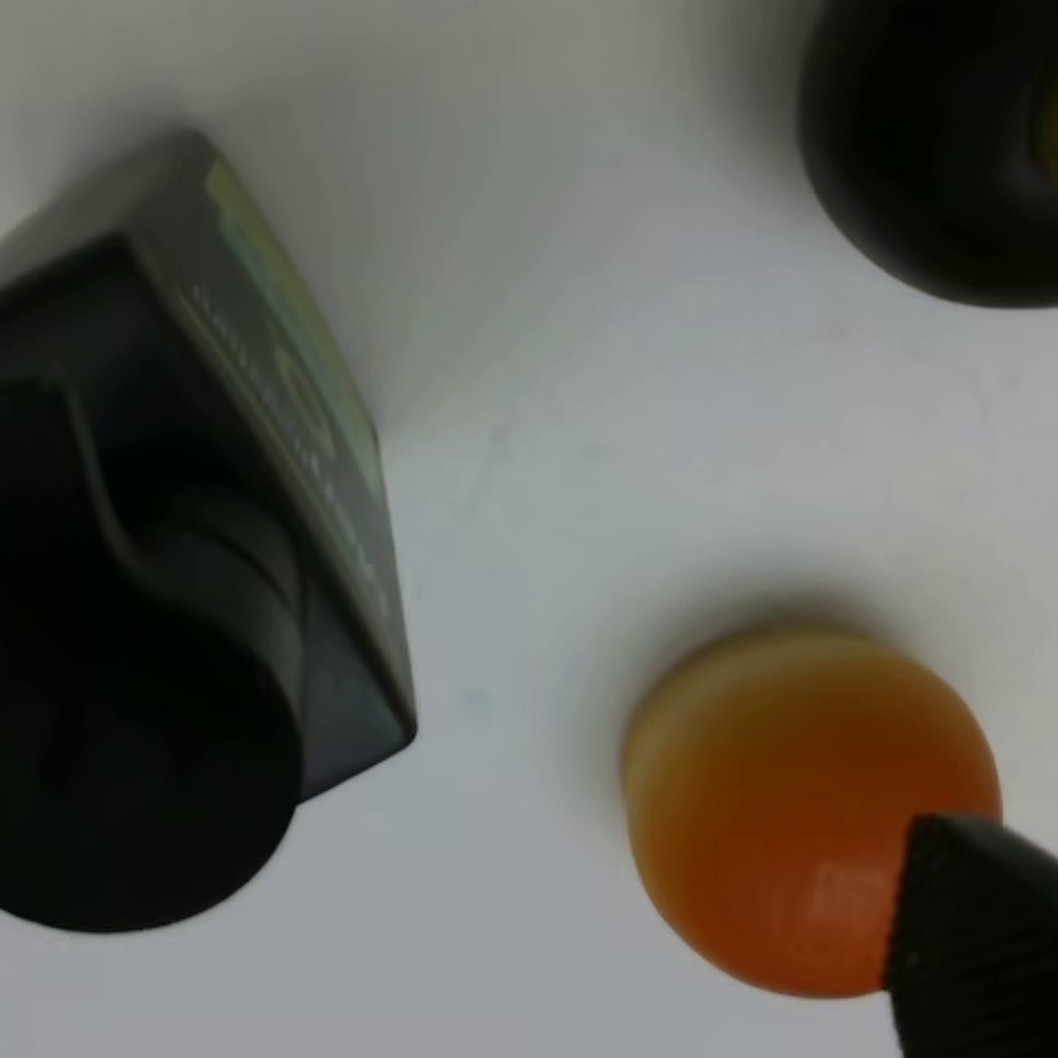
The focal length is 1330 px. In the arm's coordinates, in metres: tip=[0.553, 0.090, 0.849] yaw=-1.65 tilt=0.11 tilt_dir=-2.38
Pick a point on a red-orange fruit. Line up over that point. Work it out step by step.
Red-orange fruit: at (799, 805)
Spot straight below the gripper: (406, 664)
Gap right in the image ~ 0.069 m
Gap up in the image ~ -0.061 m
Image right, in the arm's axes = (cos(yaw), sin(yaw)) = (cos(-1.65), sin(-1.65)) = (-0.079, -0.997)
Image up, in the arm's axes = (-sin(yaw), cos(yaw)) = (0.997, -0.079)
Move = gap right * image right + gap up * image up = 0.069 * (-0.079, -0.997) + (-0.061) * (0.997, -0.079) = (-0.066, -0.064) m
Goal = tip + move = (0.553, 0.090) + (-0.066, -0.064) = (0.487, 0.026) m
Distance to move = sqrt((-0.066)**2 + (-0.064)**2) = 0.092 m
Lined up before the move (within 0.02 m)? 0.092 >= 0.02, so no
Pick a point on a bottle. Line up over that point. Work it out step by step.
Bottle: at (159, 472)
Spot straight below the gripper: (406, 664)
Gap right in the image ~ -0.026 m
Gap up in the image ~ 0.024 m
Image right, in the arm's axes = (cos(yaw), sin(yaw)) = (cos(-1.65), sin(-1.65)) = (-0.079, -0.997)
Image up, in the arm's axes = (-sin(yaw), cos(yaw)) = (0.997, -0.079)
Move = gap right * image right + gap up * image up = -0.026 * (-0.079, -0.997) + 0.024 * (0.997, -0.079) = (0.026, 0.024) m
Goal = tip + move = (0.553, 0.090) + (0.026, 0.024) = (0.579, 0.114) m
Distance to move = sqrt(0.026**2 + 0.024**2) = 0.035 m
Lined up before the move (within 0.02 m)? 0.035 >= 0.02, so no
